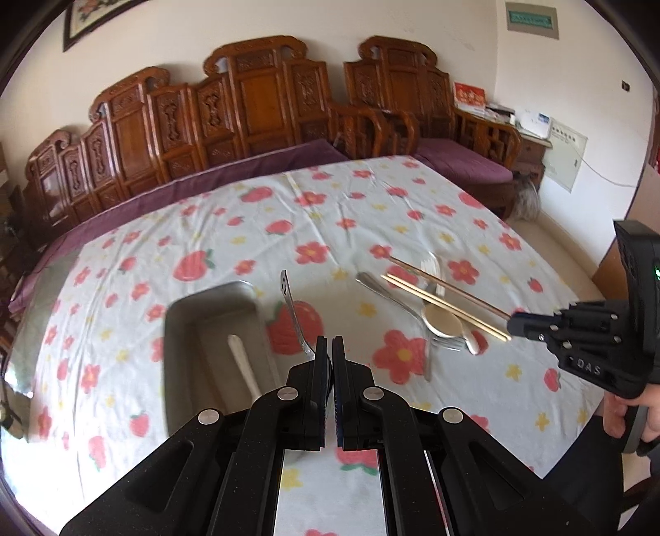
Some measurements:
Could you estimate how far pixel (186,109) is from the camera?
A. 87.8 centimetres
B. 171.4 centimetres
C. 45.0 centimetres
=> A.
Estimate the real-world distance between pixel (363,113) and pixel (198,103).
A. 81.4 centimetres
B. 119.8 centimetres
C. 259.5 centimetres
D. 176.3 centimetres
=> A.
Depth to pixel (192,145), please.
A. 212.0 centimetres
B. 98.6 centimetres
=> B.
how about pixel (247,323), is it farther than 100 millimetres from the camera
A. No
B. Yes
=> B.
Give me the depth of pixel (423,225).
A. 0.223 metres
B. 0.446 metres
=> B.
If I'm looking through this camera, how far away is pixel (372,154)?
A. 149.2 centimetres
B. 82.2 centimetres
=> B.
